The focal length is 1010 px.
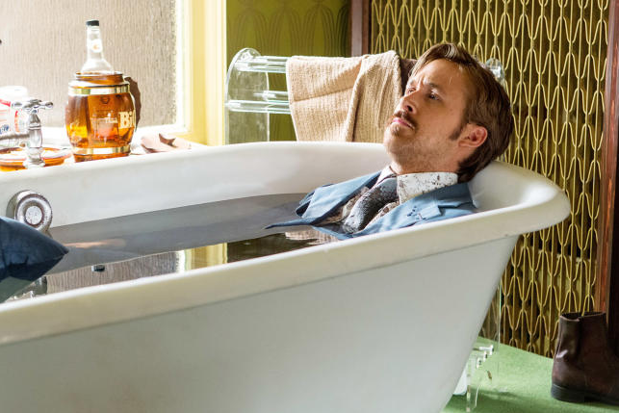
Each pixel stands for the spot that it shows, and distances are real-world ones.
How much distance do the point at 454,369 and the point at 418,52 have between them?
1.59m

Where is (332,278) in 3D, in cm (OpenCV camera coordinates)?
(3, 10, 143)

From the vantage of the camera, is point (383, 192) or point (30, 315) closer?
point (30, 315)

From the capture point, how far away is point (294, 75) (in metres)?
2.71

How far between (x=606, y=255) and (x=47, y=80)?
1.67 m

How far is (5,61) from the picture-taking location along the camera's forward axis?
114 inches

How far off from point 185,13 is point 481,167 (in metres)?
1.52

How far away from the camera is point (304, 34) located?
343 cm

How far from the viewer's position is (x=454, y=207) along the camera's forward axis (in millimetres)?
1984

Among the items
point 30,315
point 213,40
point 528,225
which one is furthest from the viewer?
point 213,40

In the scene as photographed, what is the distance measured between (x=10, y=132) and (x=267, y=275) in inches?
51.4

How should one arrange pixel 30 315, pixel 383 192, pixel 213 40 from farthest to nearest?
pixel 213 40, pixel 383 192, pixel 30 315

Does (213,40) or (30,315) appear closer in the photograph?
(30,315)

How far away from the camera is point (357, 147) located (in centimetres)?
242

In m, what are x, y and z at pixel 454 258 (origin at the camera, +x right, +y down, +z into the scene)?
(0.24, 0.08, 1.64)

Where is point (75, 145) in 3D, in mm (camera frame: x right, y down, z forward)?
(-565, -147, 2424)

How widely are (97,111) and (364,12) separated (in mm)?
1238

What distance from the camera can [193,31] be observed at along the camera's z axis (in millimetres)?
3317

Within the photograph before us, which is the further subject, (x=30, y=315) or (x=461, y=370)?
(x=461, y=370)

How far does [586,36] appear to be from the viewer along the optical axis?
264 centimetres

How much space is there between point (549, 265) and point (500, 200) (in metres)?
0.86

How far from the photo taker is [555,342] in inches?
111

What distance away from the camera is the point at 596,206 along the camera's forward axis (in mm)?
2664
